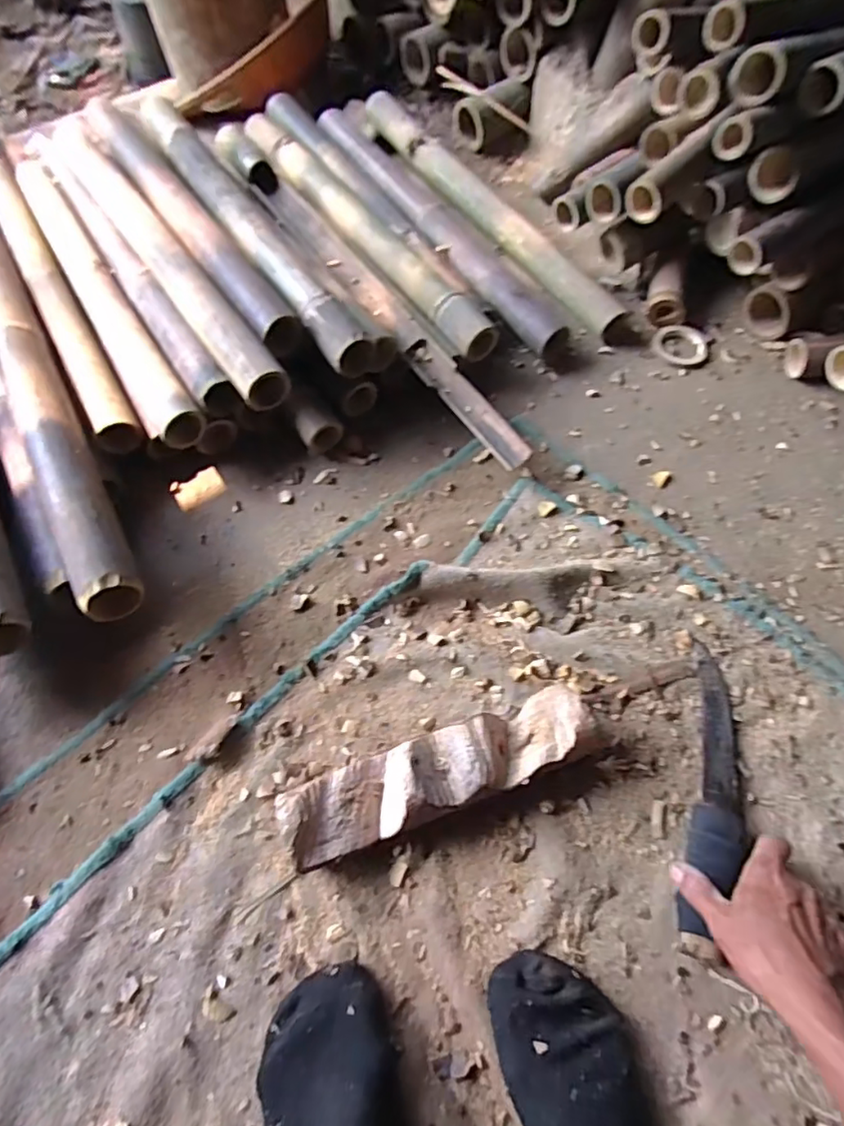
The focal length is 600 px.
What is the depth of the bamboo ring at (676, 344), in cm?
88.5
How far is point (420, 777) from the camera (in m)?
0.548
